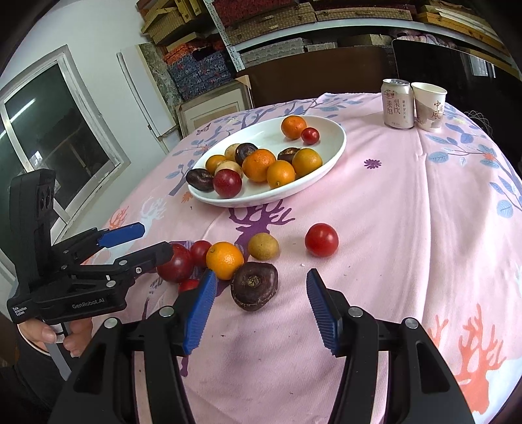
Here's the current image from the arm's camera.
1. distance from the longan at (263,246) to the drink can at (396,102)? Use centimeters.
33 cm
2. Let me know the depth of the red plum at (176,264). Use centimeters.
17 cm
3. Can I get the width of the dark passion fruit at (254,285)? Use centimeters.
5 cm
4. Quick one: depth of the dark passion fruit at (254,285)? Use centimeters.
16 cm
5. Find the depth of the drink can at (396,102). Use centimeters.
24 cm
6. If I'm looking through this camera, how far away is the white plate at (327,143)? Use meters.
0.29 m
